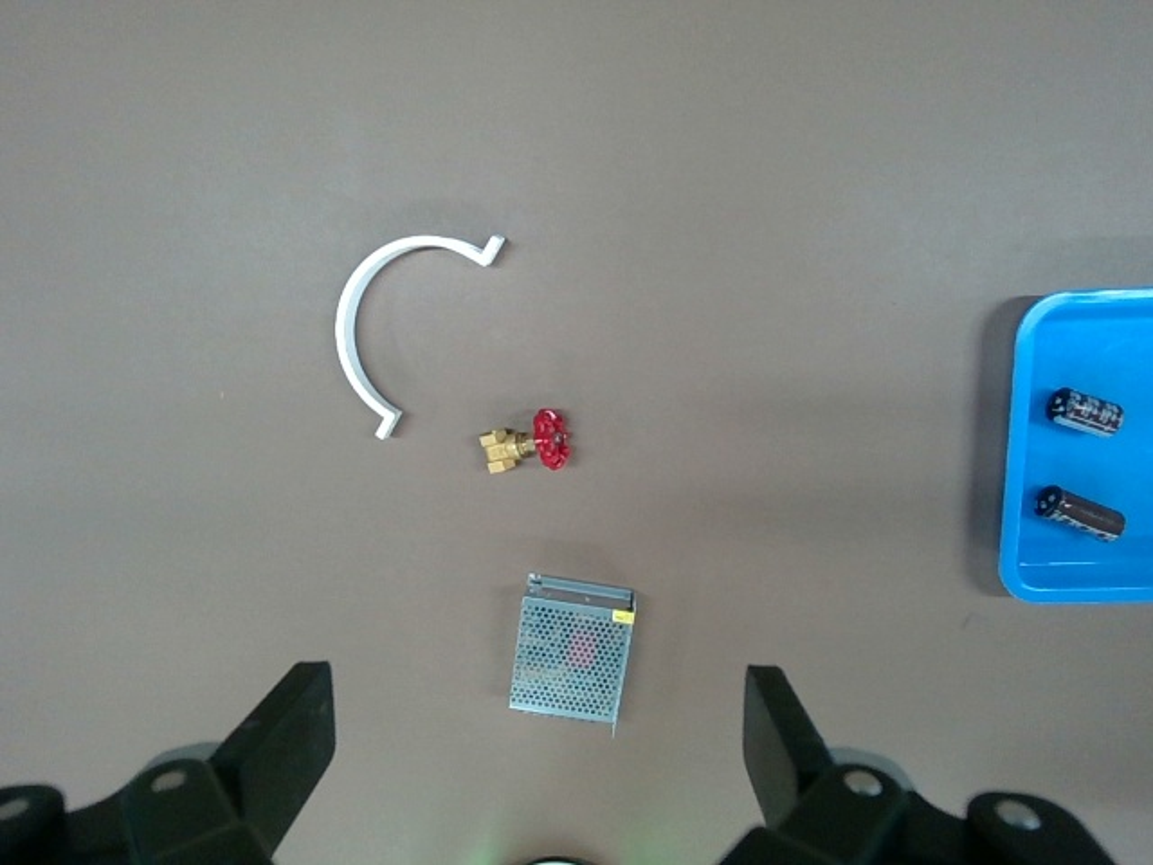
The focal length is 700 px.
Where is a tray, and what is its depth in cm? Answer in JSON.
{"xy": [1081, 570], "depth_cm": 61.0}
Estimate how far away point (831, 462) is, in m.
0.613
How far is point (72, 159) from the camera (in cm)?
59.2
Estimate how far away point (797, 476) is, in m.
0.617
